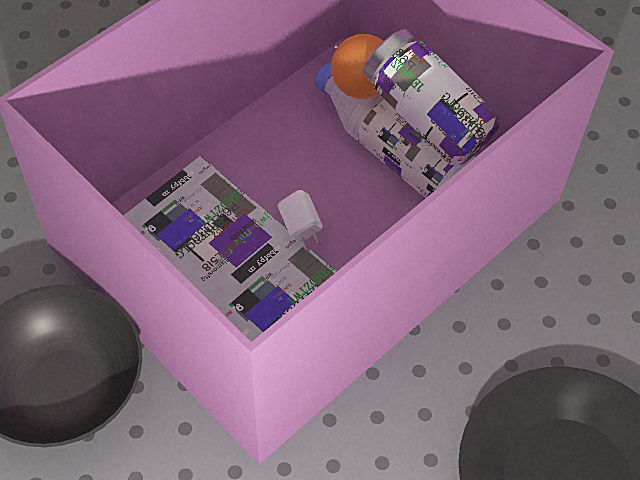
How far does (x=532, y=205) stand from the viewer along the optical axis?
1.044 meters

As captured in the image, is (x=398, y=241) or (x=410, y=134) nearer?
(x=398, y=241)

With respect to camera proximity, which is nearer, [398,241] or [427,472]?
[398,241]

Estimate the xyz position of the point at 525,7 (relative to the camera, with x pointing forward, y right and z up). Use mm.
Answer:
(958, 177, 200)

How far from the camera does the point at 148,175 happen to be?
1101mm

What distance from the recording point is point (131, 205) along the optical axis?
1.085 meters

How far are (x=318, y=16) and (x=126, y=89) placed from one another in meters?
0.249

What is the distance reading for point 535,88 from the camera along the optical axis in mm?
1015

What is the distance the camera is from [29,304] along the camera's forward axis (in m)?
0.991

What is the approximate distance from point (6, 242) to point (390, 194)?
0.373m

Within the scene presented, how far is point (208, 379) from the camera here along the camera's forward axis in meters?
0.905

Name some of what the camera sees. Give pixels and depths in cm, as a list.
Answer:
- jar (431, 97): 97.2 cm

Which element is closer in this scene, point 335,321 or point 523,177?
point 335,321

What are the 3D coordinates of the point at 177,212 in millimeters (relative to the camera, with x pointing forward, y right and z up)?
(1056, -135, 26)

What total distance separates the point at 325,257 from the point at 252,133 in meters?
0.163

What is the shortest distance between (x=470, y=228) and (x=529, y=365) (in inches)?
5.88

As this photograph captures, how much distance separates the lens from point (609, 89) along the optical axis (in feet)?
3.863

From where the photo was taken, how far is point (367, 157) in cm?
112.1
